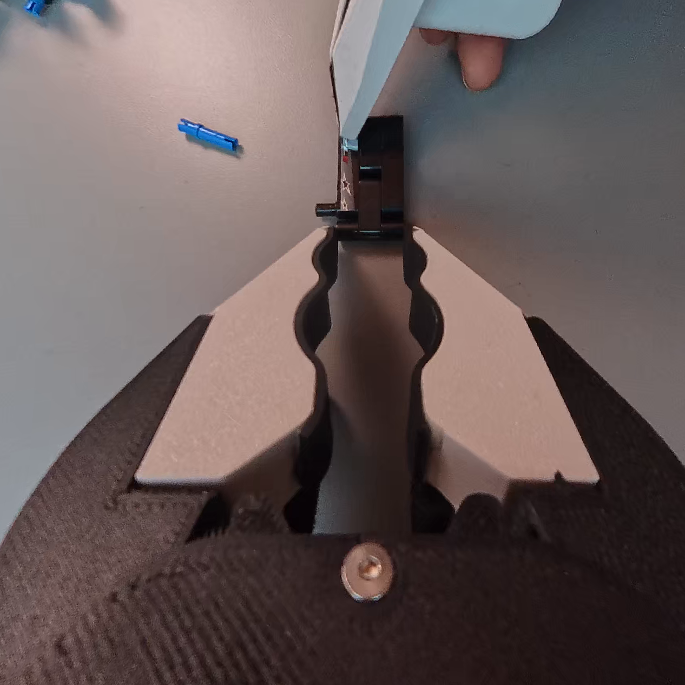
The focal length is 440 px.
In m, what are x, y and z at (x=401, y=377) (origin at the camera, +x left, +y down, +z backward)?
(-0.021, 0.010, -0.150)

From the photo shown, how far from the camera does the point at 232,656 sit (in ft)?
0.165

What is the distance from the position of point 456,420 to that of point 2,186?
20.0cm

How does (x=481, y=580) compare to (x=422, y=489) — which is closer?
(x=481, y=580)

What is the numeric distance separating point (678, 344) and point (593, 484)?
0.105 metres

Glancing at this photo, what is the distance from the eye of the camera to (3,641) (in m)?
0.056

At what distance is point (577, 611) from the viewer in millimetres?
51

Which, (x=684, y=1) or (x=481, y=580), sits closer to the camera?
(x=481, y=580)

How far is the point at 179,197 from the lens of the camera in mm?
166

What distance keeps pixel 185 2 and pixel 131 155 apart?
72mm

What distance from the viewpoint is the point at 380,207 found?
0.148 m

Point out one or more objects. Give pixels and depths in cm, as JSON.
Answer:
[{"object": "loose blue pin", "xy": [209, 138], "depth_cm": 16.0}]

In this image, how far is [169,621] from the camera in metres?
0.053

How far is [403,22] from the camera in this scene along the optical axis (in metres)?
0.106

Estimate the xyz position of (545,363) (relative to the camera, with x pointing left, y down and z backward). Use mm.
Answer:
(-40, 3, -83)

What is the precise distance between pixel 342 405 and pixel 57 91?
0.574 ft

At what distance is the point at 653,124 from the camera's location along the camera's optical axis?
140 millimetres
